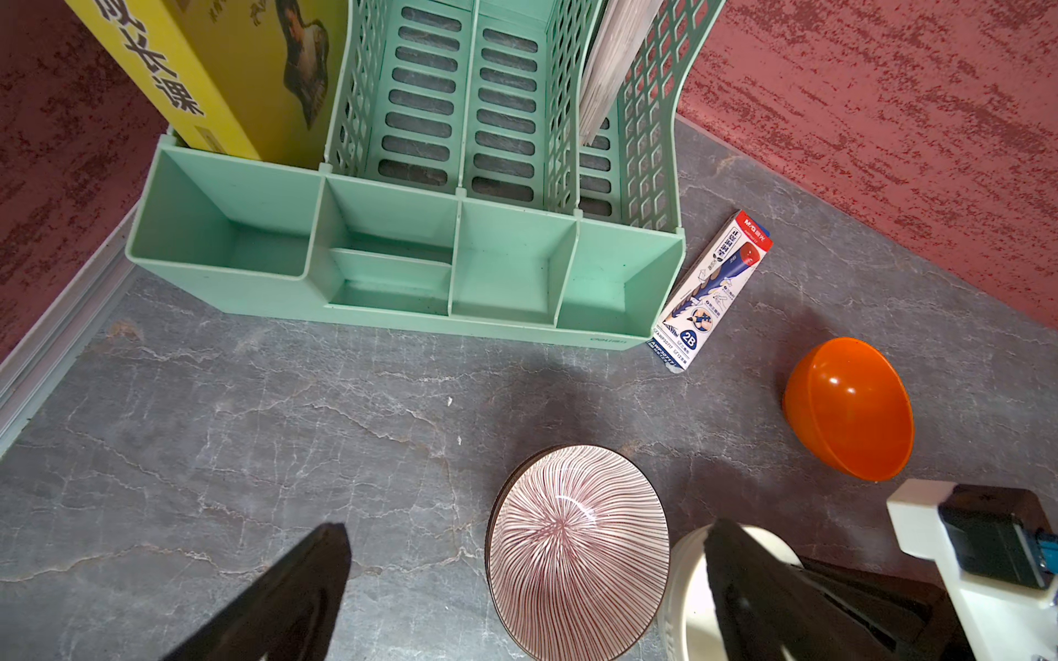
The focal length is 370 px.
The z-distance from the camera to the glossy orange bowl is 35.4 cm.
The real width of the glossy orange bowl is roughly 11.9 cm.
